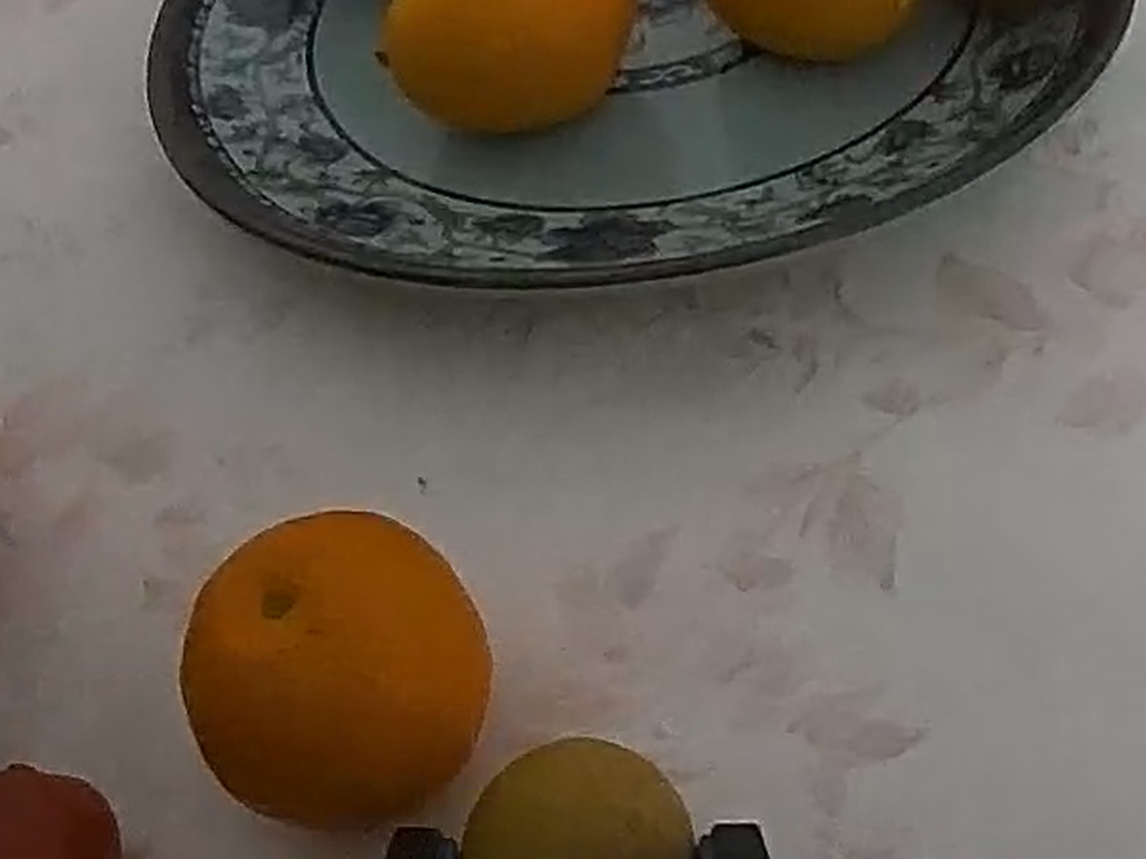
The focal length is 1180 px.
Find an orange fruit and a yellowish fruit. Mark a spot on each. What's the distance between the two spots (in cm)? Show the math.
Orange fruit: pixel (331, 661), depth ~ 11.7 cm
Yellowish fruit: pixel (575, 833), depth ~ 11.4 cm
Difference in the image plane ~ 3.0 cm
Depth difference = 11.7 - 11.4 = 0.3 cm
Total distance = sqrt(difference in the image plane**2 + depth difference**2) = sqrt(3.0**2 + 0.3**2) = 3.0 cm
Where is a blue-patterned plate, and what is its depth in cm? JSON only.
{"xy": [724, 153], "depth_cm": 17.1}
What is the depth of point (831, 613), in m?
0.141
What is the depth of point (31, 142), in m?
0.219
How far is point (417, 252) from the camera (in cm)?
16.3
